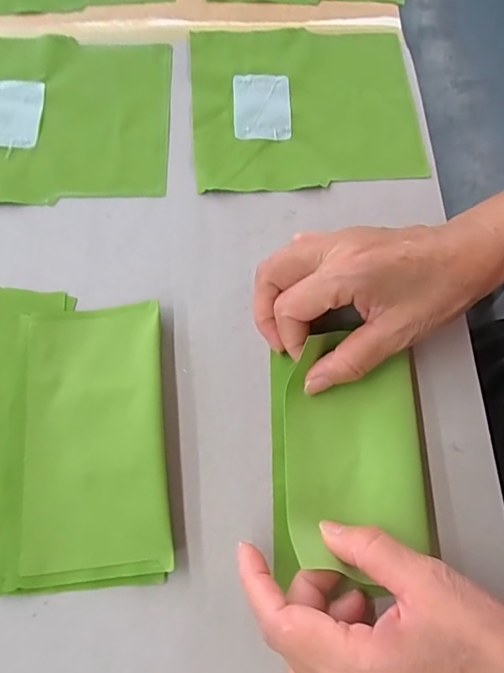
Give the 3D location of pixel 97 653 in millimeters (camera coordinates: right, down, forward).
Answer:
(-78, 159, 230)

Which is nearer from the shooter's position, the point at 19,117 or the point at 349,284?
the point at 349,284

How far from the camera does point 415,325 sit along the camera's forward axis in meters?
0.25

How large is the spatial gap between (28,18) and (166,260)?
24.4 cm

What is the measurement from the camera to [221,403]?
0.28 meters

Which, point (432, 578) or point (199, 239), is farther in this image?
point (199, 239)

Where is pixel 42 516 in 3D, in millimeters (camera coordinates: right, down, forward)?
(-113, 97, 249)

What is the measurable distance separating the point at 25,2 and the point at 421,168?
0.34 m

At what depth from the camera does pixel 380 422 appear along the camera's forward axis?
0.860ft

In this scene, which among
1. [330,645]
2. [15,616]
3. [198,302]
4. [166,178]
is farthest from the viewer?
[166,178]

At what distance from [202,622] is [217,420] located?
0.344ft

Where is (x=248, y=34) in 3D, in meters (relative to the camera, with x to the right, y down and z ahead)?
(-0.003, -0.240, 0.379)

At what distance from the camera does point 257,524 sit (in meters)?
0.25

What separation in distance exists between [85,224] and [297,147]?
0.526 ft

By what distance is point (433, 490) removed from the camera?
260 millimetres

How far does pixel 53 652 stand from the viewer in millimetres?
228

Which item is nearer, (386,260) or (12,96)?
(386,260)

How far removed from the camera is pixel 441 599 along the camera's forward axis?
0.19m

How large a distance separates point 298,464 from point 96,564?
0.12m

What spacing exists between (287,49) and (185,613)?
0.40 meters

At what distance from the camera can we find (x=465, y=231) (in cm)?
25.8

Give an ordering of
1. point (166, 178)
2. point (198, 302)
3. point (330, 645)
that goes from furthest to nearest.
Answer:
point (166, 178) > point (198, 302) > point (330, 645)

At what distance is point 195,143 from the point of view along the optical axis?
1.116 feet
